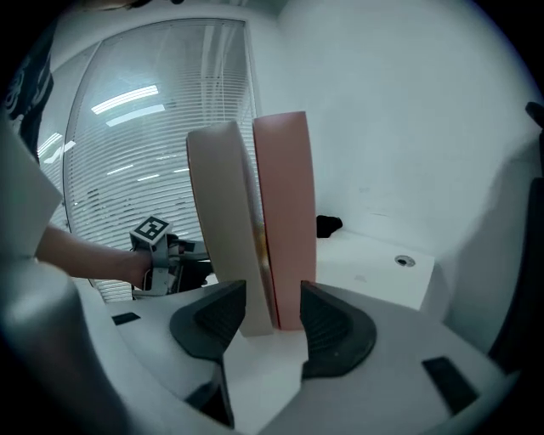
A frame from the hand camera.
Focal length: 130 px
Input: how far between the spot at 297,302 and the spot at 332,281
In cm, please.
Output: ~17.6cm
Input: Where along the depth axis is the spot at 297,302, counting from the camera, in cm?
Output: ~16.6cm
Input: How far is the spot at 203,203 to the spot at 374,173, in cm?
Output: ~56.8cm
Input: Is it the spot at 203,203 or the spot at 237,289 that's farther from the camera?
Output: the spot at 203,203
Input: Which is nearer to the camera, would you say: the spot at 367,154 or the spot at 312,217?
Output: the spot at 312,217
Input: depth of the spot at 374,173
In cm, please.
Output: ~40.9cm
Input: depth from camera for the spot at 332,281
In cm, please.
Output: ~29.2cm
